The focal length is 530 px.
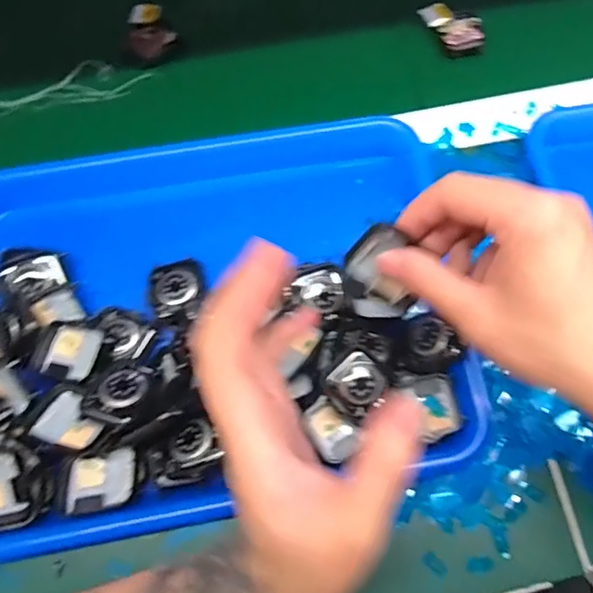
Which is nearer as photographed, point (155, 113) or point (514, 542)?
point (514, 542)

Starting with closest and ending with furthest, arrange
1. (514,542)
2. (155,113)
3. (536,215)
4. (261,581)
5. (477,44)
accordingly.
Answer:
(536,215) < (261,581) < (514,542) < (477,44) < (155,113)

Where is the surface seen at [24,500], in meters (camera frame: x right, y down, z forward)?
(-0.147, 0.114, 0.335)

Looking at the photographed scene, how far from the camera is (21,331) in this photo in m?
0.365

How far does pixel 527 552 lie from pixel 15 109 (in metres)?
0.499

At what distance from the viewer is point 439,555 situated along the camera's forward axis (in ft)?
1.031

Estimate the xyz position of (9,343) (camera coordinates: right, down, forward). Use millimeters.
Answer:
(-172, 28, 366)

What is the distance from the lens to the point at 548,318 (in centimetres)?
20.2

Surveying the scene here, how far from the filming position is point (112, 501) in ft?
1.092

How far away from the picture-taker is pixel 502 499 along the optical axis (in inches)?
12.53

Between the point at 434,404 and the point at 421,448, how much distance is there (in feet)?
0.093

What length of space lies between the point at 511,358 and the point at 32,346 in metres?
0.294

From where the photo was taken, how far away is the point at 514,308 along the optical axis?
210 mm

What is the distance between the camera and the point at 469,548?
312 mm

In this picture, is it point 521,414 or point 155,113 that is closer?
point 521,414

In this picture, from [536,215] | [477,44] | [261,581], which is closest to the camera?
[536,215]

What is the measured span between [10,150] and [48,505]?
0.971 ft

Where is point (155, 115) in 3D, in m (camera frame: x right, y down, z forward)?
(-0.116, -0.161, 0.486)

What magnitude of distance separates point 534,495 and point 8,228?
1.317ft

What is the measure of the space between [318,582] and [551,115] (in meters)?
0.336

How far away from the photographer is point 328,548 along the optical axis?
0.694 feet

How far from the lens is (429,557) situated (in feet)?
1.034

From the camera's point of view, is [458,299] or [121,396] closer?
[458,299]
